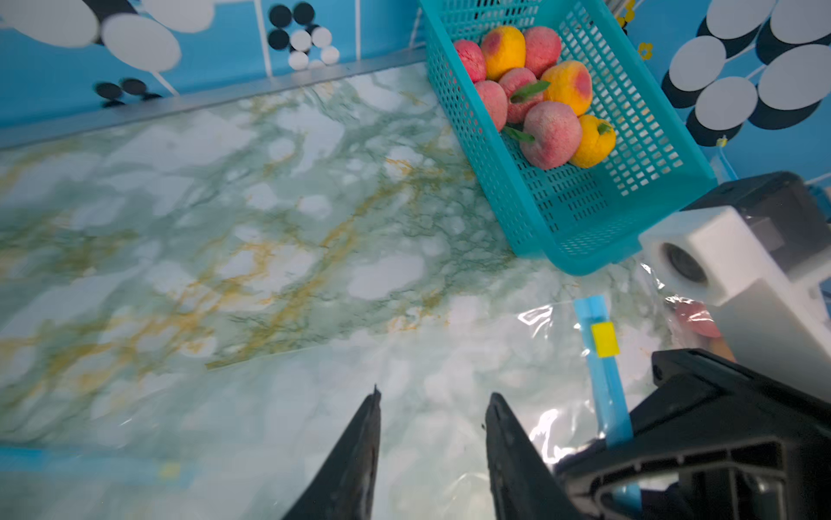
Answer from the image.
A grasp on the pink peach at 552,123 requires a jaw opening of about 0.07 meters.
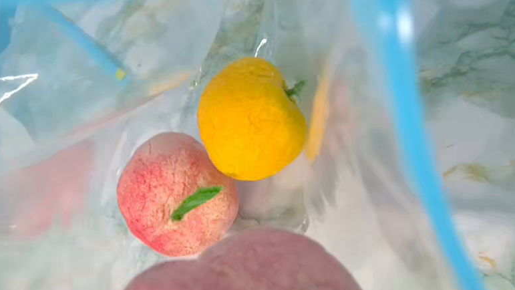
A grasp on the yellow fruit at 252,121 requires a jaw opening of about 0.06 meters.
